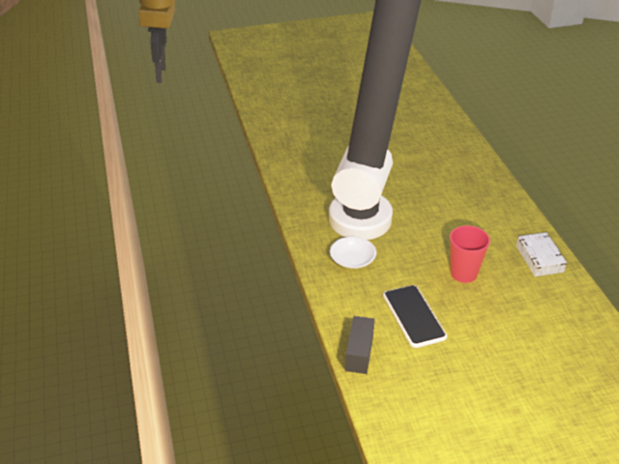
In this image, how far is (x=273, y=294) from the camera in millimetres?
2842

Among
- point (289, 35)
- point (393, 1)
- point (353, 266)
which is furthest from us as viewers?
point (289, 35)

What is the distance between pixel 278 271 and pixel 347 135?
1.052 metres

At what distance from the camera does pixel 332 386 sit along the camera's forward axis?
2.531 meters

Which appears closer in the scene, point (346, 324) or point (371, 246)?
point (346, 324)

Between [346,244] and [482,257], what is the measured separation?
278 mm

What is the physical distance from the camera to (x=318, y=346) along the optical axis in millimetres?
2656

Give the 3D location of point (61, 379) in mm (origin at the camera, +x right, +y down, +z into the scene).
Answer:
(-785, 467, 2553)

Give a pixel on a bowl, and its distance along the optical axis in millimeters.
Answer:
(353, 252), 1641 millimeters

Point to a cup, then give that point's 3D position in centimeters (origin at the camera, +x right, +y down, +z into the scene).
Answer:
(467, 260), at (30.0, 5.4, 153.0)

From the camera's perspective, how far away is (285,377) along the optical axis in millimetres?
2558

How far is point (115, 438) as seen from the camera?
2385mm

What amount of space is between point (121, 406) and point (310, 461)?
61.3cm

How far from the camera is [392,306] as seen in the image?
1518mm

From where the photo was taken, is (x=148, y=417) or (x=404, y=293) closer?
(x=148, y=417)

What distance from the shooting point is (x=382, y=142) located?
1.551 m

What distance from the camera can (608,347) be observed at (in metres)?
1.452

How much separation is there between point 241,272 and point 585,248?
1288 mm

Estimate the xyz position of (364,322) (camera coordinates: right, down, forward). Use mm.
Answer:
(97, 161, 1437)
